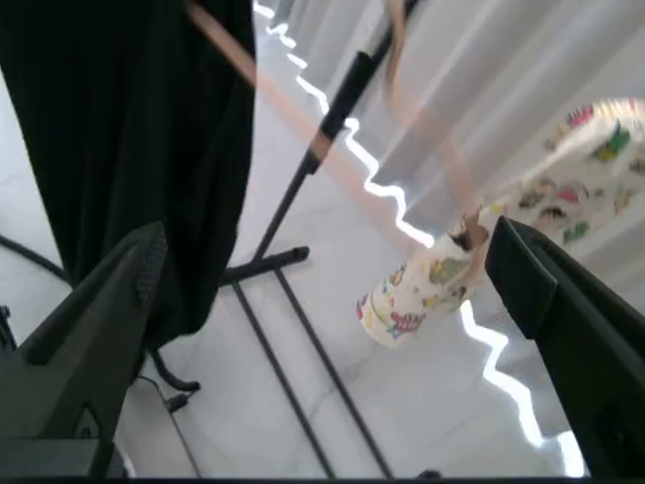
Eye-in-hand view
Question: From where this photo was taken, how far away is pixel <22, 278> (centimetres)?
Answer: ~97.7 centimetres

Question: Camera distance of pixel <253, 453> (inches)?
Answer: ~39.6 inches

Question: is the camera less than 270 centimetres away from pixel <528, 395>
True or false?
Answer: true

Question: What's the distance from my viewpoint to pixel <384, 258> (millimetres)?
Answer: ~1385 millimetres

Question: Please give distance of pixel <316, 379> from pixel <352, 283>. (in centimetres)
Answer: ~31.4 centimetres

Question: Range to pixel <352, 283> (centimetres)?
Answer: ~131.7 centimetres

